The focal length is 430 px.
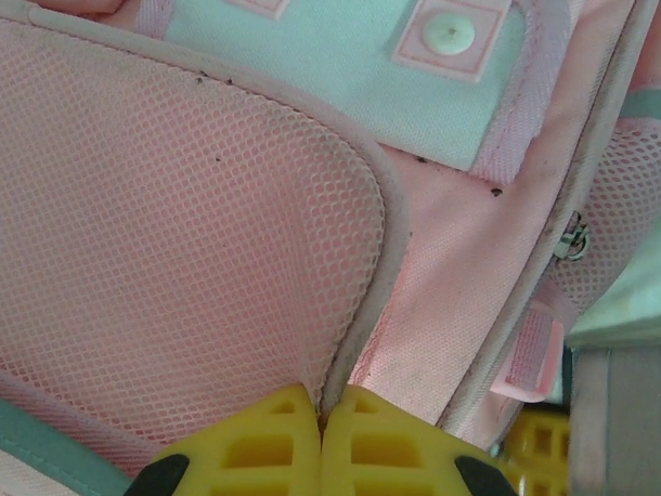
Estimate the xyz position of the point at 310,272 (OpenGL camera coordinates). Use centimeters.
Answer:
(-0.4, -0.5, -8.6)

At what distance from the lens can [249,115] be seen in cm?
8.8

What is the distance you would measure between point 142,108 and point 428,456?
0.088 metres

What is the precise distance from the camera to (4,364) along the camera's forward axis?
10.3cm

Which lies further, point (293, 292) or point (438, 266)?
point (438, 266)

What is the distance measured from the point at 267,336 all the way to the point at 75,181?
58 mm

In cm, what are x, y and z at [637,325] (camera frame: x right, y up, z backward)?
(17.4, -4.4, -24.5)

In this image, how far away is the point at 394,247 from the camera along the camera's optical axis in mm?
83

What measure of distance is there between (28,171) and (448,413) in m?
0.128

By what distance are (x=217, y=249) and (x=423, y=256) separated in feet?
0.228

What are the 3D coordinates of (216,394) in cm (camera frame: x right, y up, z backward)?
(-2.7, -3.4, -9.8)

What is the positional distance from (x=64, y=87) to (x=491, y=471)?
114 millimetres

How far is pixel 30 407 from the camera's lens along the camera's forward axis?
103mm

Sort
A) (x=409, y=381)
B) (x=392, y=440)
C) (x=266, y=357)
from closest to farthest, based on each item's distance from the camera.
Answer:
(x=392, y=440)
(x=266, y=357)
(x=409, y=381)

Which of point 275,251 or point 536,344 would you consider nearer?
point 275,251

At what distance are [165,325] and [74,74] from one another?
0.061m

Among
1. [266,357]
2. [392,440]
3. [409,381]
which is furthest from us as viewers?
[409,381]

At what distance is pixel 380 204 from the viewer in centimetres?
8.2

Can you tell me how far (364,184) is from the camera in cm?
8.1

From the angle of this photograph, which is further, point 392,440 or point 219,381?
point 219,381

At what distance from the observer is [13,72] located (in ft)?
0.316

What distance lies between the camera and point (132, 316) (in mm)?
99

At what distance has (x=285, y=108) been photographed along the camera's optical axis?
86 millimetres
